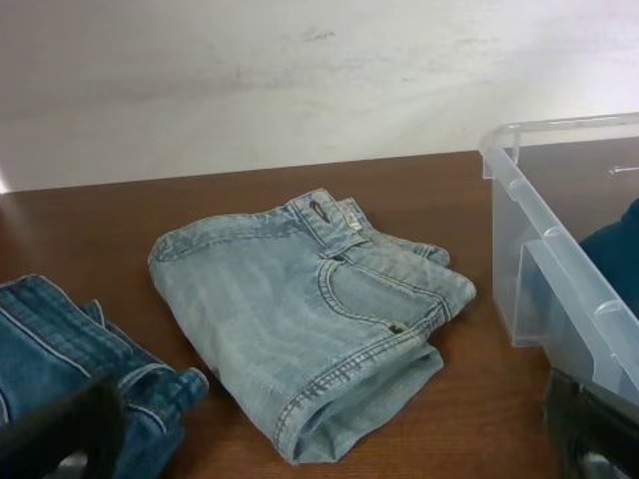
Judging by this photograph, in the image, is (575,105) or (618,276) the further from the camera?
(575,105)

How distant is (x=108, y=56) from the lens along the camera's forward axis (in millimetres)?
565

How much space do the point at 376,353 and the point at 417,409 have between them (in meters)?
0.051

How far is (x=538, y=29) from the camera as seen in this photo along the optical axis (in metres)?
0.509

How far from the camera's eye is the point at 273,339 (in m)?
0.287

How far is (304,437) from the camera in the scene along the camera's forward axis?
0.233 metres

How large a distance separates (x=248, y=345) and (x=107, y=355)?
90 millimetres

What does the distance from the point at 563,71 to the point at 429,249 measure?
33.8cm

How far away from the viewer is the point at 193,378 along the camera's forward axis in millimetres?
267

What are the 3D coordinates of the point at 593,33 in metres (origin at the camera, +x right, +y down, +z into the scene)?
(0.333, -0.250, 0.507)

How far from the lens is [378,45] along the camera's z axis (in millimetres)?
535

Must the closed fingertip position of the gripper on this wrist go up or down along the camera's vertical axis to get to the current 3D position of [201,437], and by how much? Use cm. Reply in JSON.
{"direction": "down", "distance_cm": 9.4}

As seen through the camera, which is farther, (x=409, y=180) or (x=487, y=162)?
(x=409, y=180)

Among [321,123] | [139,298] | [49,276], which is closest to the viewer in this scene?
[139,298]

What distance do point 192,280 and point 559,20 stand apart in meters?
0.512

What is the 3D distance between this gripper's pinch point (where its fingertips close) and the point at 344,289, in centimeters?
25.3

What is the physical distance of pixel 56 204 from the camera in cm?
62.0

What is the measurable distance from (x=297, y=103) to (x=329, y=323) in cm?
36.8

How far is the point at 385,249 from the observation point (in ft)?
1.258

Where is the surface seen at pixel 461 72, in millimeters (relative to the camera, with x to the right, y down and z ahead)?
(181, -213, 543)

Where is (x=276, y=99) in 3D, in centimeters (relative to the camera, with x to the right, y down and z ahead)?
(-5.7, -18.7, 57.9)

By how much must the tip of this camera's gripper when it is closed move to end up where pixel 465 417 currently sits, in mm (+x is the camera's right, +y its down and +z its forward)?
(89, 78, 172)

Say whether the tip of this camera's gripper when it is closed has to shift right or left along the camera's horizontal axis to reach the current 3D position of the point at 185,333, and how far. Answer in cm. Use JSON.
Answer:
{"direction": "left", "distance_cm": 10.6}

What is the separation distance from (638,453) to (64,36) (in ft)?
2.237

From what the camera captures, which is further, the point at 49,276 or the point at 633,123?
the point at 49,276

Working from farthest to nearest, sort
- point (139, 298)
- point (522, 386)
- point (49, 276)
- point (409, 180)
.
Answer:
1. point (409, 180)
2. point (49, 276)
3. point (139, 298)
4. point (522, 386)

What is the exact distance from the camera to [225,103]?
1.926 ft
